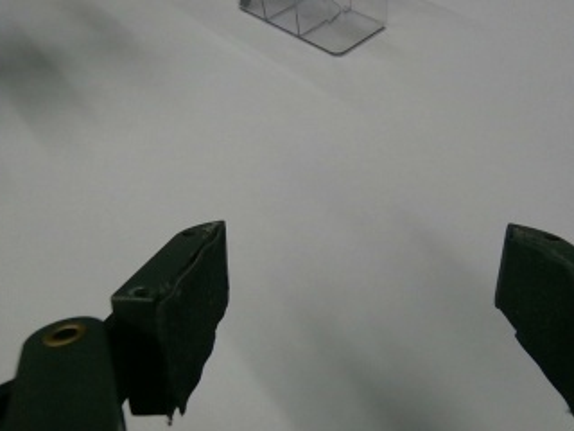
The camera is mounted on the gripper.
> Hey, which is nearer the camera, the surface at (286,119) or the surface at (465,295)?
The surface at (465,295)
> Hey, which is nearer the camera, the surface at (151,153) or the organizer at (318,20)?
The surface at (151,153)
> Hey, which is nearer the camera, the surface at (15,47) or the surface at (442,336)?
The surface at (442,336)
> Hey, which is nearer the camera, the surface at (192,300) or the surface at (451,293)?
The surface at (192,300)
> How far are the surface at (465,295) and the organizer at (318,20) from each other?
24.7 centimeters
> Could you tell me how far apart the surface at (151,153) and the surface at (15,47) really are?
21.0 centimeters
